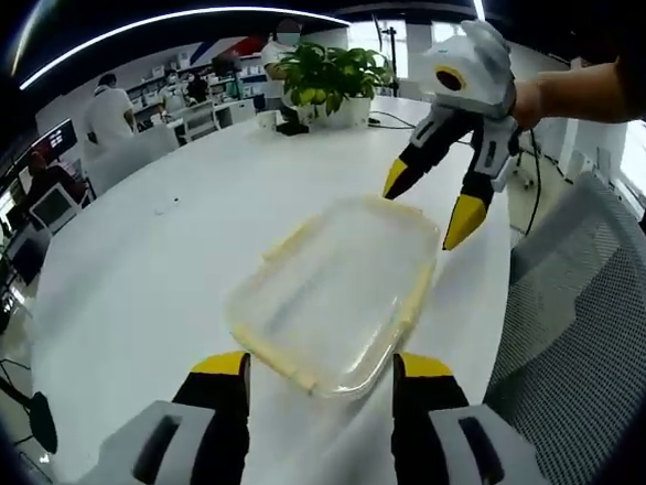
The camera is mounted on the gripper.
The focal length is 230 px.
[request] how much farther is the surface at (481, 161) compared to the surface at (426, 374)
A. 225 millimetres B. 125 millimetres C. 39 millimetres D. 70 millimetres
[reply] D. 70 millimetres
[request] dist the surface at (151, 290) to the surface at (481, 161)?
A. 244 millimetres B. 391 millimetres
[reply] B. 391 millimetres
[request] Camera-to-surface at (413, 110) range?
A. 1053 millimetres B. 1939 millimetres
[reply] A. 1053 millimetres
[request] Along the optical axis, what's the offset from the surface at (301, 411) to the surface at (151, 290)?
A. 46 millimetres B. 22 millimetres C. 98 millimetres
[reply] C. 98 millimetres
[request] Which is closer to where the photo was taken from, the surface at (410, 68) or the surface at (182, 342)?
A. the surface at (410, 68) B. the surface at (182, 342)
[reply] B. the surface at (182, 342)
